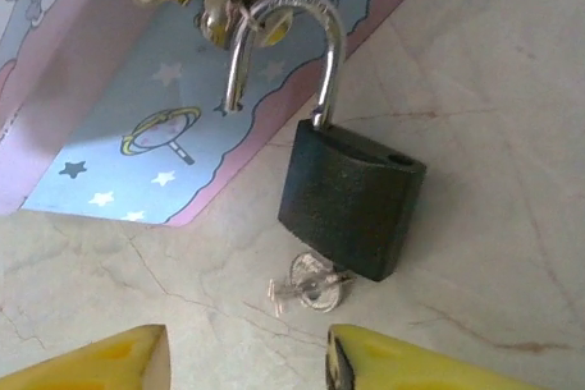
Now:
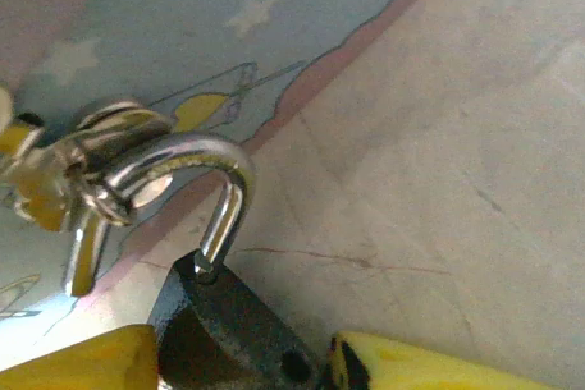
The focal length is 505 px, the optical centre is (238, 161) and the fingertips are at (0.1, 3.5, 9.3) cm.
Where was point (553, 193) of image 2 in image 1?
[576, 39]
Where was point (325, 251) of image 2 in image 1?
[404, 111]
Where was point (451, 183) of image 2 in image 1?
[498, 45]
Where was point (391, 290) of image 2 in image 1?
[451, 130]
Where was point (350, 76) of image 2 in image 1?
out of view
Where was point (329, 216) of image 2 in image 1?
[408, 86]
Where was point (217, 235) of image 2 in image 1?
[324, 88]
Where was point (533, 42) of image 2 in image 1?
out of view
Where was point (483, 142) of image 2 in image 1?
[522, 13]
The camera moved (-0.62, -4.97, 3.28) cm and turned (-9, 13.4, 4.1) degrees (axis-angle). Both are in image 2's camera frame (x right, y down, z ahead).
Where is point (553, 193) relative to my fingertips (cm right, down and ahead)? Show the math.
Same point in image 1: (576, 39)
Lens distortion: small
Without the rotation = (576, 39) rotated by (9, -13.4, -4.1) degrees = (427, -48)
Parallax in y = -48 - 193 = -241 px
Pixels from centre = -48 - 161 = -209 px
Depth = (focal length × move down - pixels from centre × move ahead) / parallax = (505 × (-4.97) - (-209) × 3.28) / (-241) = (-2509.85 - (-685.52)) / (-241) = -1824.33 / (-241) = 7.6 cm
Right of the camera = (x - centre x) × depth / focal length = (553 - 238) × 7.6 / 505 = 4.7 cm
Down from the camera = (y - centre y) × depth / focal length = (193 - 161) × 7.6 / 505 = 0.5 cm
From the fingertips = (right, down, depth) - fingertips = (4.7, 0.5, 7.6) - (0.1, 3.5, 9.3) = (4.6, -3.0, -1.7) cm
Would closing now pinch that exact spot? no
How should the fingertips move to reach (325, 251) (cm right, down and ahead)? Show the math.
Same point in image 1: (404, 111)
Lens distortion: small
Without the rotation = (404, 111) rotated by (9, -13.4, -4.1) degrees = (276, 25)
Parallax in y = 25 - 251 = -226 px
Pixels from centre = 25 - 161 = -136 px
Depth = (focal length × move down - pixels from centre × move ahead) / parallax = (505 × (-4.97) - (-136) × 3.28) / (-226) = (-2509.85 - (-446.08)) / (-226) = -2063.77 / (-226) = 9.1 cm
Right of the camera = (x - centre x) × depth / focal length = (325 - 238) × 9.1 / 505 = 1.6 cm
Down from the camera = (y - centre y) × depth / focal length = (251 - 161) × 9.1 / 505 = 1.6 cm
From the fingertips = (right, down, depth) - fingertips = (1.6, 1.6, 9.1) - (0.1, 3.5, 9.3) = (1.5, -1.9, -0.2) cm
Would closing now pinch that exact spot? maybe
